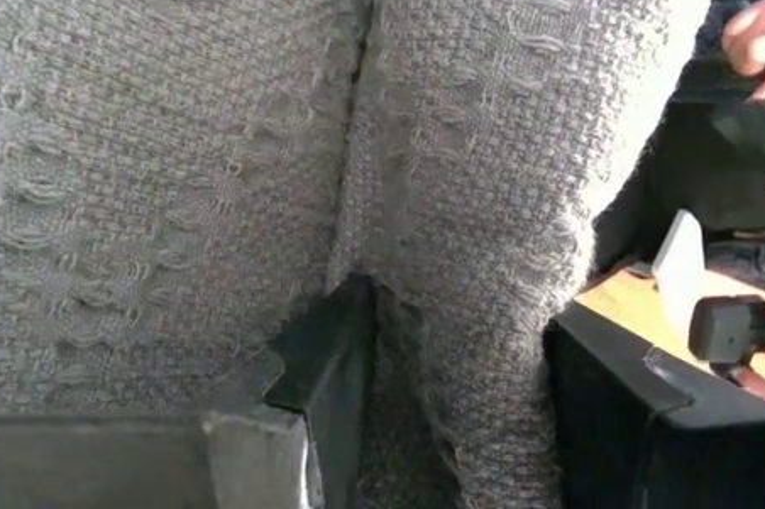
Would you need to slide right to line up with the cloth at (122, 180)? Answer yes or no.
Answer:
no
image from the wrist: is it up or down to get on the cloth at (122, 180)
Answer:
Move up in the image.
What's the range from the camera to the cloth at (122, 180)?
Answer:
The cloth at (122, 180) sits about 80 millimetres away.
